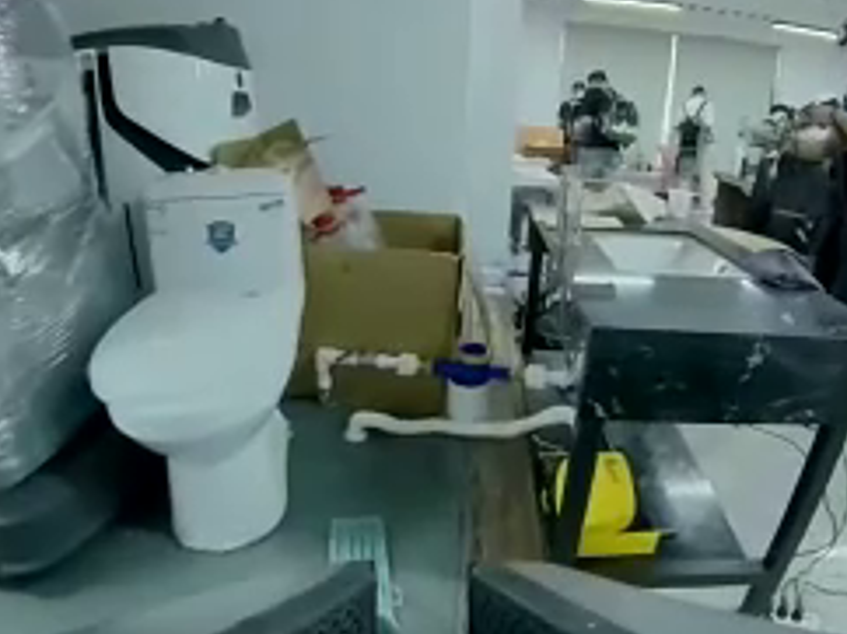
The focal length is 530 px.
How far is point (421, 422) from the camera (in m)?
1.559
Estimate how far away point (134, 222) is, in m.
1.413
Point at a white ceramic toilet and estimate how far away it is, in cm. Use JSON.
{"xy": [187, 373], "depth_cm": 90.9}
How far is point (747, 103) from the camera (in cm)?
588.8
